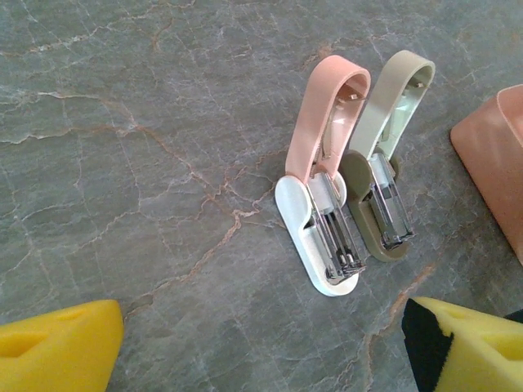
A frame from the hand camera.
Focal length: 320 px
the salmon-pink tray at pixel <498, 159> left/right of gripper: Right.
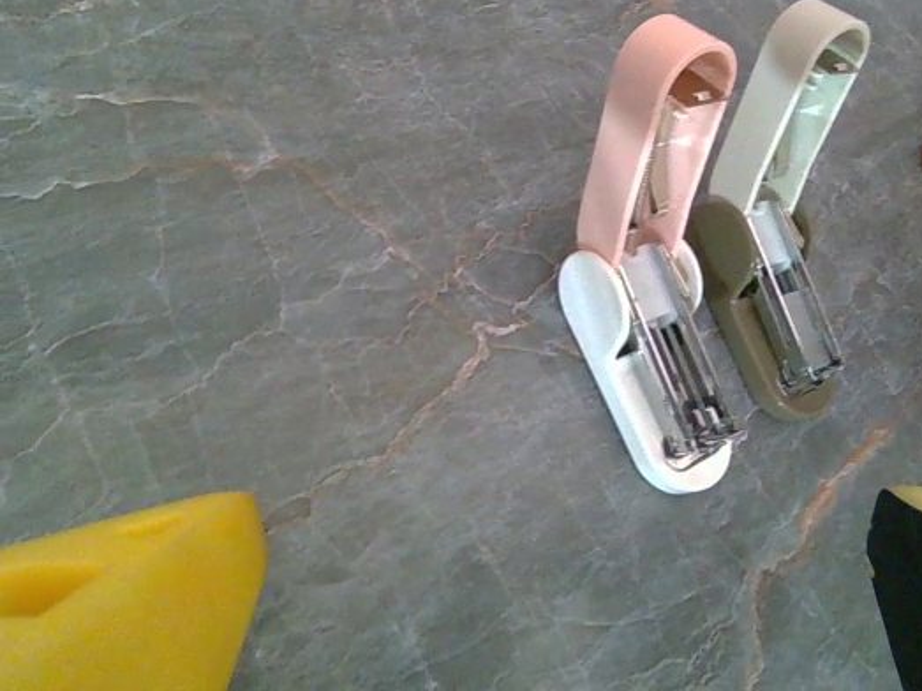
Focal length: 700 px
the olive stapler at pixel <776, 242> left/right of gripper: Right.
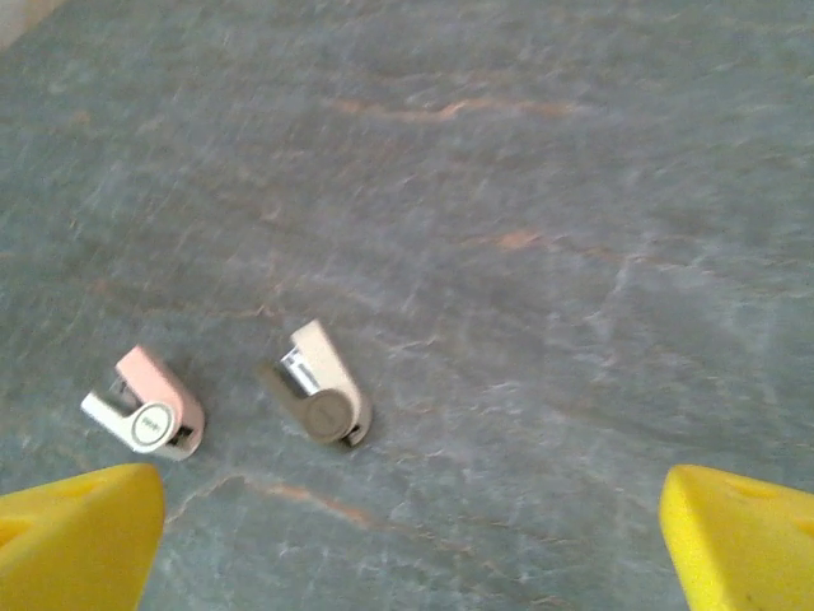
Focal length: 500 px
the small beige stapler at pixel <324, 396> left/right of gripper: Left.
